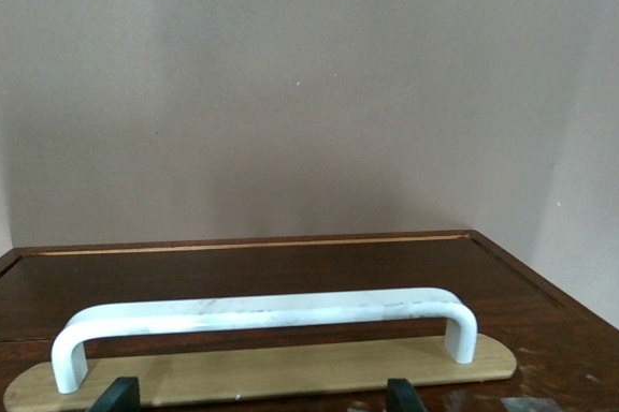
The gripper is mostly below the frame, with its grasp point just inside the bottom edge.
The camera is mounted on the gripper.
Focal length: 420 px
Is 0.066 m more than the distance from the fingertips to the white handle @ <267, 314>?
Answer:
yes
